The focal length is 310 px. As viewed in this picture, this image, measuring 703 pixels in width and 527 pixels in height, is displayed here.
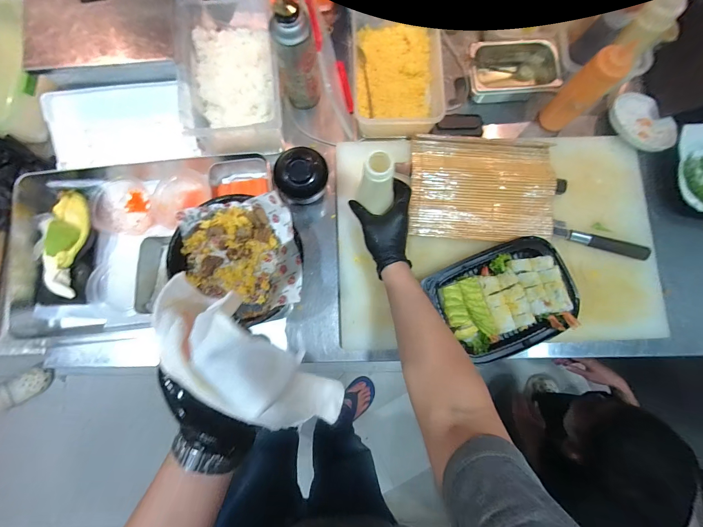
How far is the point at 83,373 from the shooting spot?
133.6 cm

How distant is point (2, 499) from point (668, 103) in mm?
2423

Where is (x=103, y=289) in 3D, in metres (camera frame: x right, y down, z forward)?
(-0.446, 0.047, 0.560)

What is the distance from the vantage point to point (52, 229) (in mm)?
524

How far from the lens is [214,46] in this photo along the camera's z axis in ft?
1.842

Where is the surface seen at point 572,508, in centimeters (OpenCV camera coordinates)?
(52.2, 57.8, 73.4)

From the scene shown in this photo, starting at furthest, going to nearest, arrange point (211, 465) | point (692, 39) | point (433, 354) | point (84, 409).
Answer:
point (84, 409)
point (692, 39)
point (433, 354)
point (211, 465)

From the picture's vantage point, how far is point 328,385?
350mm

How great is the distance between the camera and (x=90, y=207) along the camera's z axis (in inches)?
21.48

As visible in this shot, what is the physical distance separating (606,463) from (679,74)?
77.9cm

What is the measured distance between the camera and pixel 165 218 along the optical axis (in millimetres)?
567

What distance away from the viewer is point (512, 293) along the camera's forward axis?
0.532m

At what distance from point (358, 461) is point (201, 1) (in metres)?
1.067

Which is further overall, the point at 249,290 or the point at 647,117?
the point at 647,117

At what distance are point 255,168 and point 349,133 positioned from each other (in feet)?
0.618

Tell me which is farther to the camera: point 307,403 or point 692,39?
point 692,39

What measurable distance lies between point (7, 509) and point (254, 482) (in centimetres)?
131.4

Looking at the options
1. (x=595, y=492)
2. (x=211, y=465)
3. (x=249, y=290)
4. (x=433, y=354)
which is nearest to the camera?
(x=211, y=465)

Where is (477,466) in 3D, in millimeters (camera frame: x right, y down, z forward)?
(115, 187, 285)

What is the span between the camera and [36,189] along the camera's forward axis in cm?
54.2

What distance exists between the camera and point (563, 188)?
565mm

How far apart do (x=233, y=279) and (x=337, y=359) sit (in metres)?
0.230

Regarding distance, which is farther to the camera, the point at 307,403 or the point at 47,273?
the point at 47,273
